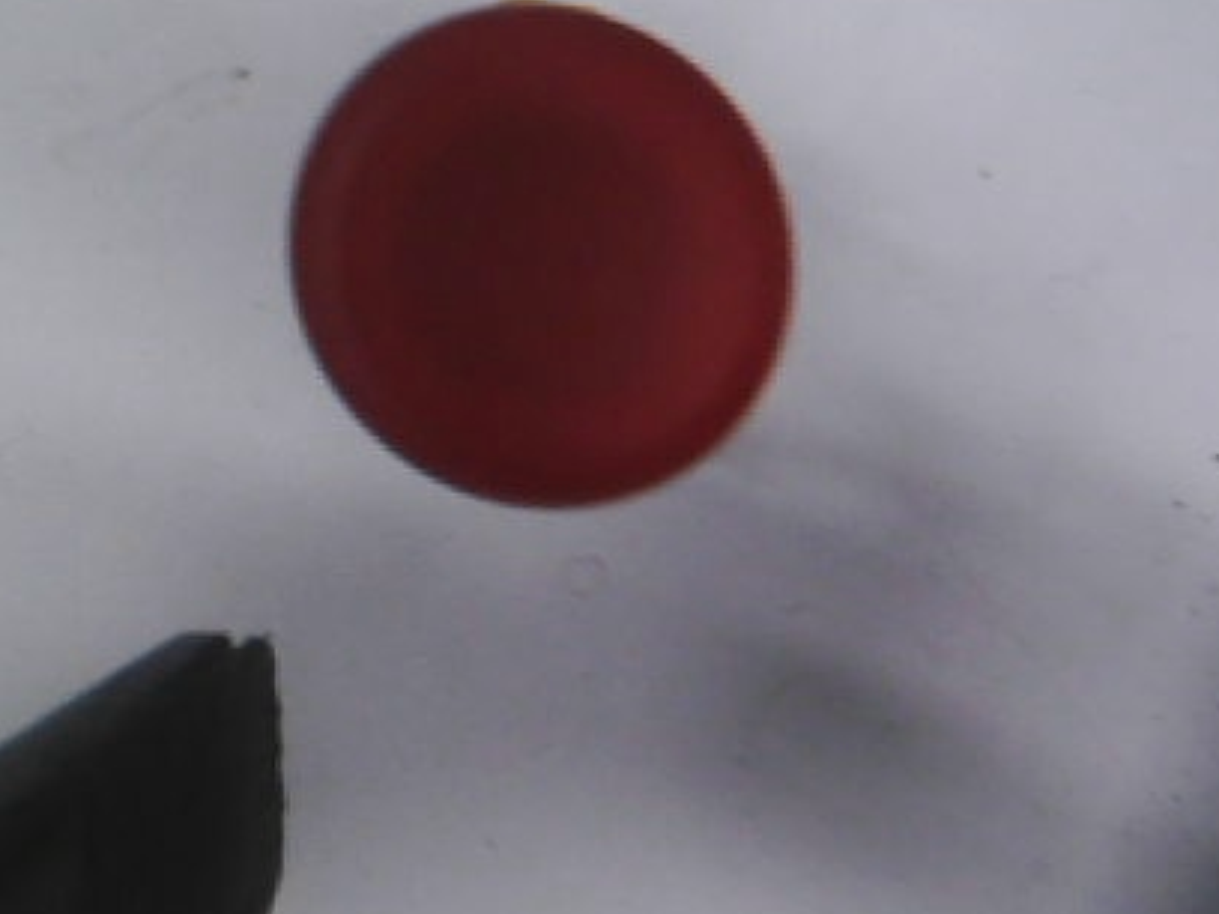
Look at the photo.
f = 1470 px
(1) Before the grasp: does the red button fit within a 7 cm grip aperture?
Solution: yes
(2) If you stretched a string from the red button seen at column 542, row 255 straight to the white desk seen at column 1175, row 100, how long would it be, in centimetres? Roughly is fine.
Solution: ~11 cm
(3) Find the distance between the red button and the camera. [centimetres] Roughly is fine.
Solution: ~11 cm
